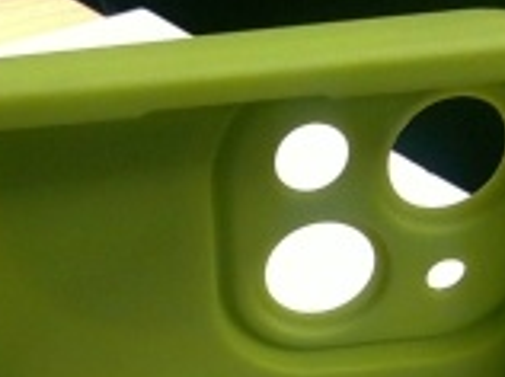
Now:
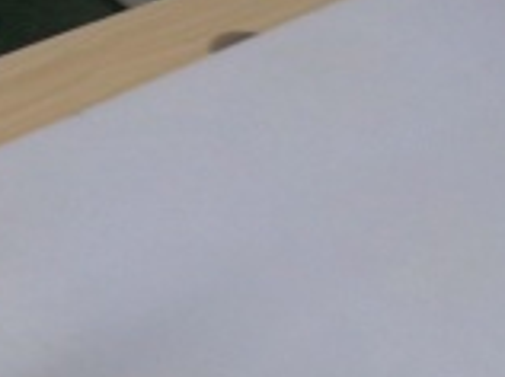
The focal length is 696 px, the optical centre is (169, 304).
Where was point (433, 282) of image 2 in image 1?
out of view
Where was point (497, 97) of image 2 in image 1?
hidden
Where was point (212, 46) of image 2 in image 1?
out of view
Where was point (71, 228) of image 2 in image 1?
out of view
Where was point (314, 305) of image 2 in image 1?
out of view
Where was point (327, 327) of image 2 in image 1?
out of view
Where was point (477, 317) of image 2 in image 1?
out of view
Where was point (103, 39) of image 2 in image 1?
out of view
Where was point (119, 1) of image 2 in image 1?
out of view
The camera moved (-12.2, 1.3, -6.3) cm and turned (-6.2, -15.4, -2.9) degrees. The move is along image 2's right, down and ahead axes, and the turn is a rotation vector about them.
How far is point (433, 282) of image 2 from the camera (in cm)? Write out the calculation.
Same point in image 1: out of view, so can't triangulate
Depth by eye ≈ 33.0 cm
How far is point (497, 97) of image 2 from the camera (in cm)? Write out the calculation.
Same point in image 1: hidden, so can't triangulate
Depth by eye ≈ 42.5 cm
